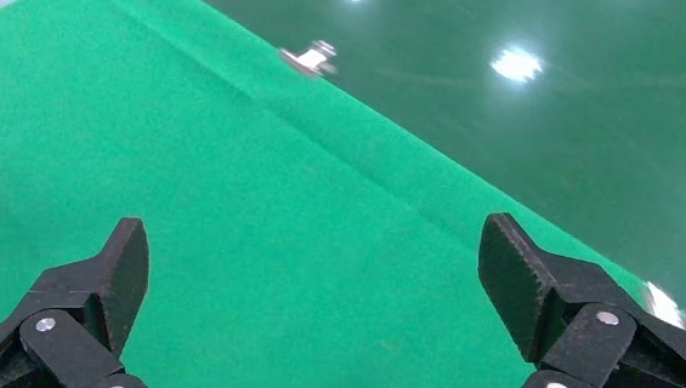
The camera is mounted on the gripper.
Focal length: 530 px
For this photo, is point (187,49) or point (417,366) closer to the camera? point (417,366)
Give the depth of point (85,130) relative to the camera. 64.3 cm
100 cm: is point (332,267) farther than that from the camera? Return a boolean. false
What is the distance between the camera and point (249,307)? 47.5 cm
Judging by depth only, is point (254,18) nearer to the viewer than point (441,367)? Return a boolean. false
Estimate the true distance between point (85,130) and point (187,49). 17.6 cm
need distance point (441,367) to point (254,18) 52.4 cm
